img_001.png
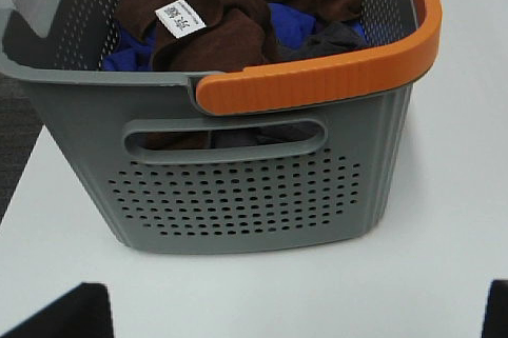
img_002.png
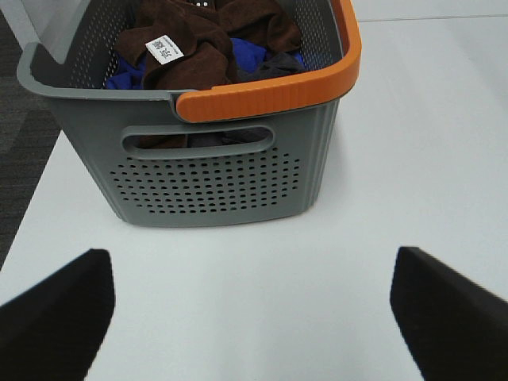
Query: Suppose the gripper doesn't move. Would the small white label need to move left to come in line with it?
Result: No.
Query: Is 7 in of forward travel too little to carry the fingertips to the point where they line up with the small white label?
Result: Yes.
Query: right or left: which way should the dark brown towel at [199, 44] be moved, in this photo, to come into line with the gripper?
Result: right
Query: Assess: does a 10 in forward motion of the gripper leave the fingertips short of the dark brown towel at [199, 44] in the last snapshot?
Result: Yes.
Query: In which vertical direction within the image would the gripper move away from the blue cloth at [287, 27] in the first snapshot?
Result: down
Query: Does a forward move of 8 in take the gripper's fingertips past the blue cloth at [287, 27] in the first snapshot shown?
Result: No.
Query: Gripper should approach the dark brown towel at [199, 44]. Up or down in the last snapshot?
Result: up
